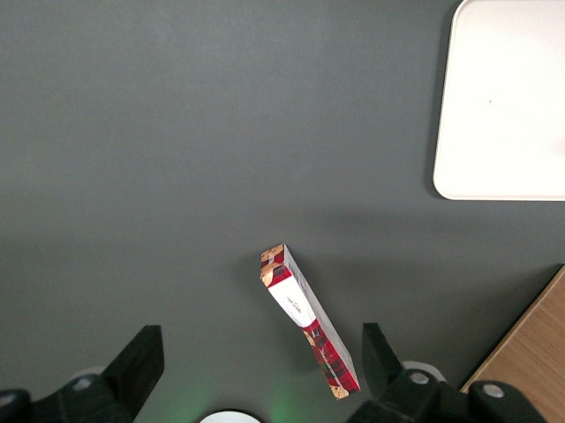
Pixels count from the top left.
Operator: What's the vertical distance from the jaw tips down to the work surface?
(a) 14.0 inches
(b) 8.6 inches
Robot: (a) 14.0 inches
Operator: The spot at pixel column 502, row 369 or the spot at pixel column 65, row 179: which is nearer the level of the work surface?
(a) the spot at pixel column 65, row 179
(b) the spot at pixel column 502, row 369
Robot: (a) the spot at pixel column 65, row 179
